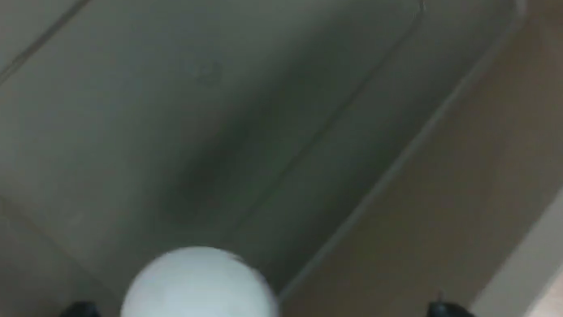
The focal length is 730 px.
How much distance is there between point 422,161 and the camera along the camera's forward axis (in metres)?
0.285

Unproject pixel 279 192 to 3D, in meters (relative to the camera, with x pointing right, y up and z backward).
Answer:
(-0.001, -0.013, -0.280)

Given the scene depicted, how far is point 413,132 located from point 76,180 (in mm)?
133

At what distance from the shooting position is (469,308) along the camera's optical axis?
0.195 meters

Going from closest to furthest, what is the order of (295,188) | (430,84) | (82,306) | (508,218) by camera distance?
(82,306) → (508,218) → (295,188) → (430,84)

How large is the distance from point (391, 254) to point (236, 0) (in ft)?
0.381

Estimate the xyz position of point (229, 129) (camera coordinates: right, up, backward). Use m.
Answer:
(-0.020, 0.011, -0.278)

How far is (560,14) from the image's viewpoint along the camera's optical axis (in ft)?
0.981

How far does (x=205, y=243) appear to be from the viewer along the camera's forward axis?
27.0cm

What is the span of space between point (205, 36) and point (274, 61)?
0.093 feet

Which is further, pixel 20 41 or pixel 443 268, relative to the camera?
pixel 20 41

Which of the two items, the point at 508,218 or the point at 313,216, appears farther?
the point at 313,216

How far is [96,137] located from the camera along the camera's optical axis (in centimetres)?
26.5

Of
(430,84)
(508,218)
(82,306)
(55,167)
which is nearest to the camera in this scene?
(82,306)

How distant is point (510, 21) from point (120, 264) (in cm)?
19.1

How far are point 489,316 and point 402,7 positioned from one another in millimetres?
149

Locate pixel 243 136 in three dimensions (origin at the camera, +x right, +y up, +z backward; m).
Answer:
(-0.015, 0.009, -0.279)

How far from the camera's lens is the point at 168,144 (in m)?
0.272

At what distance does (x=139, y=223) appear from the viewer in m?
0.265

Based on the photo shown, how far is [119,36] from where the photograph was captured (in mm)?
273

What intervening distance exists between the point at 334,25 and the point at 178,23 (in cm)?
6.3

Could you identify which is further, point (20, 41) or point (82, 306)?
point (20, 41)

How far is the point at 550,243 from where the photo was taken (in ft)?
0.673
